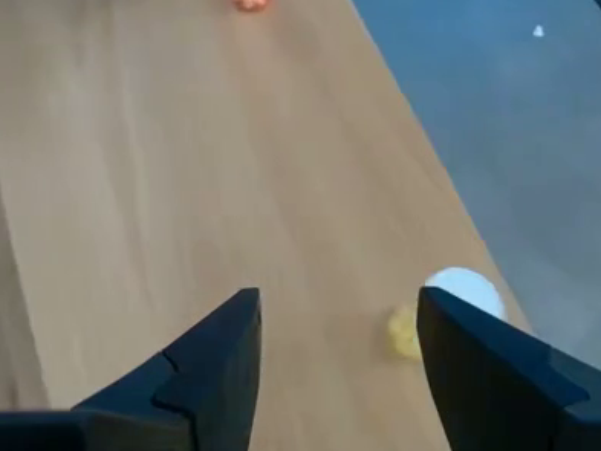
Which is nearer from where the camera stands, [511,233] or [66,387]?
[66,387]

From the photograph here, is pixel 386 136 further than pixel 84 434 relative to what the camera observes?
Yes

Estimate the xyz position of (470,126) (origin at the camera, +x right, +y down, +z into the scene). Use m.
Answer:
(0.490, -0.287, 1.427)

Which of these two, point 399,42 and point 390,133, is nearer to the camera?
point 390,133

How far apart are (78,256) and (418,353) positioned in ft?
0.494

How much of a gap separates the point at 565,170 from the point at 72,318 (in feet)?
4.829

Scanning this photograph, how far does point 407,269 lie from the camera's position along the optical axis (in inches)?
8.70

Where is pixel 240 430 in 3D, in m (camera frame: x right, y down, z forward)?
(-0.010, 0.034, 0.083)

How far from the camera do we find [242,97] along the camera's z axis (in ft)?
0.805

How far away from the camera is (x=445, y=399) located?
3.57 inches

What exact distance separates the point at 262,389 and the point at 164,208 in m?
0.090

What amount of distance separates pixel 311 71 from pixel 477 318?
0.631 feet

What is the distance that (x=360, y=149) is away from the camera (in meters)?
0.240

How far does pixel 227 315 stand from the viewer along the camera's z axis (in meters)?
0.090

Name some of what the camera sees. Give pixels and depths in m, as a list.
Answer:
- yellow bottle (404, 334): 0.206 m

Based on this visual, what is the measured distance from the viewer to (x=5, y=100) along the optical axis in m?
0.237

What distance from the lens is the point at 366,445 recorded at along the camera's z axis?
196mm

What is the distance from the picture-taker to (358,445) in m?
0.196
